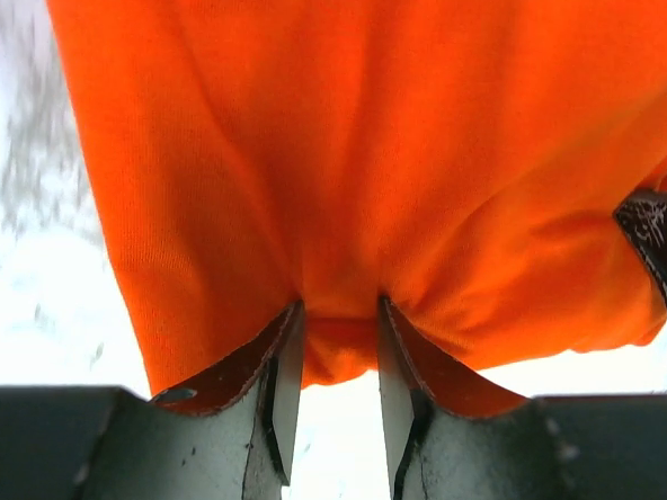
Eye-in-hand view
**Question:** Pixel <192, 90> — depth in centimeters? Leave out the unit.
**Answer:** 12.0

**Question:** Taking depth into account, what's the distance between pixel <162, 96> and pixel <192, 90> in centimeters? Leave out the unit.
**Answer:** 0.8

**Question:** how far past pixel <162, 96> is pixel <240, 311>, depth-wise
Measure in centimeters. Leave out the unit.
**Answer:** 2.2

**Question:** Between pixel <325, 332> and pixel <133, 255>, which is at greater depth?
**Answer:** pixel <325, 332>

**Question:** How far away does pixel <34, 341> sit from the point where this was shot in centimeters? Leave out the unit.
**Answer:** 14.2

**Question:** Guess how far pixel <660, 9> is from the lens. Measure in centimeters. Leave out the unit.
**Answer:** 12.7

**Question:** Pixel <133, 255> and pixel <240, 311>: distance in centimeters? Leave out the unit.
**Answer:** 3.6

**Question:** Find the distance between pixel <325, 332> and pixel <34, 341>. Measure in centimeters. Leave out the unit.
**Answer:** 9.4

